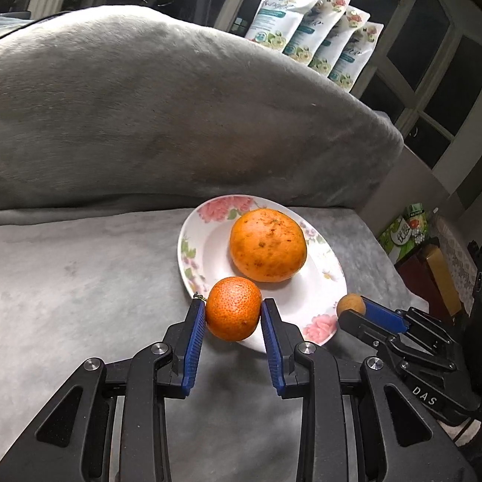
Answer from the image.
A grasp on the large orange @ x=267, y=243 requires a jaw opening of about 0.069 m.
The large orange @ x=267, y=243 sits 0.187 m from the camera.
